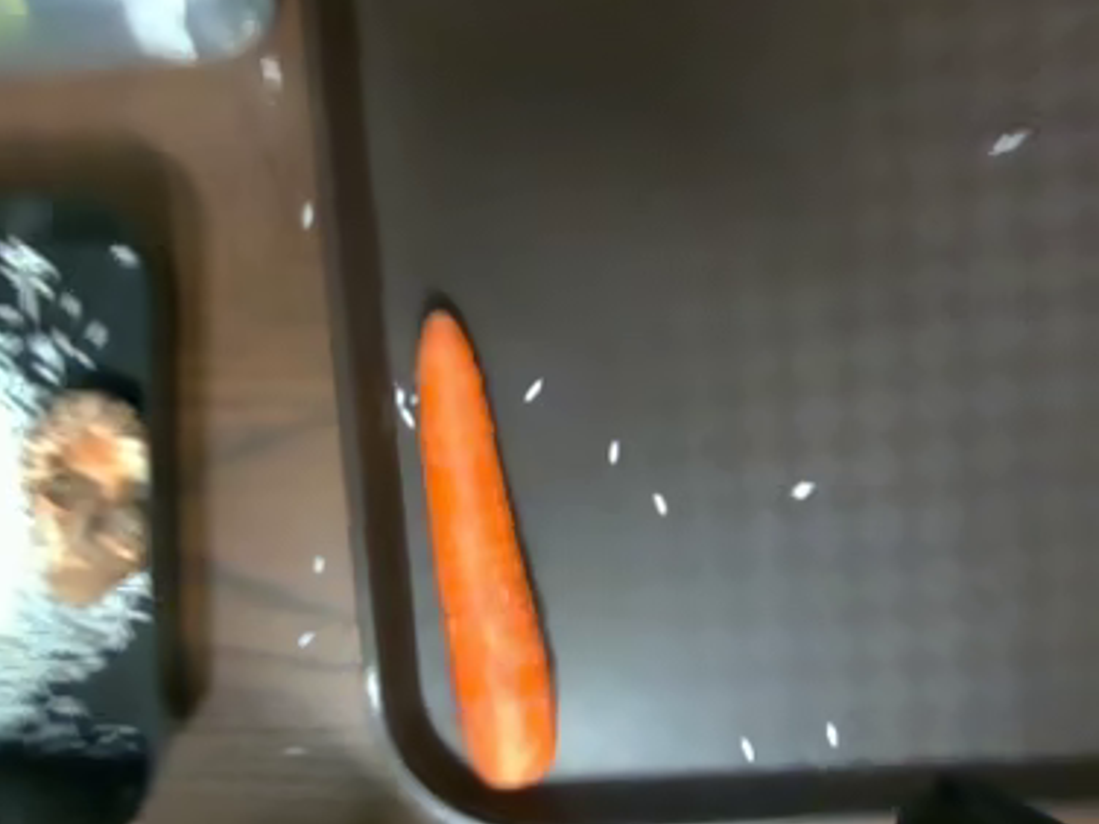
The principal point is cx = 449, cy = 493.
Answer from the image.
(1) Give the 3D coordinates of the orange carrot relative to the camera origin, in mm, with the axis convention x right, y down, z forward.
Solution: (14, 48, 289)
